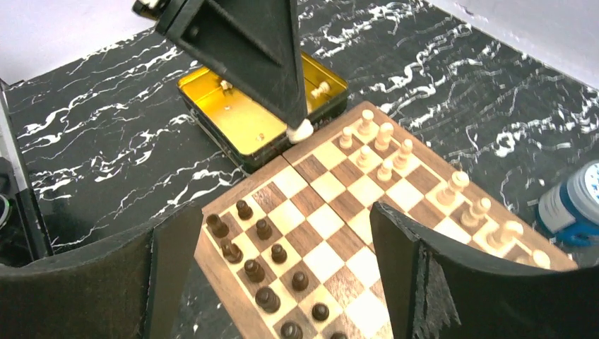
So how far away from us is the chessboard at pixel (285, 257) in this picture? (Unit: m)
Approx. 0.301 metres

Is the blue-lidded jar inside 0.2 metres of the manipulator's finger tips? Reply YES or NO.
NO

How far forward must the end effector still travel before its fingertips draw level with the small cream pawn at pixel (472, 215)? (Unit: m)
Approx. 0.075 metres

Would you say the small cream pawn at pixel (472, 215) is left or right of the gripper?
Right

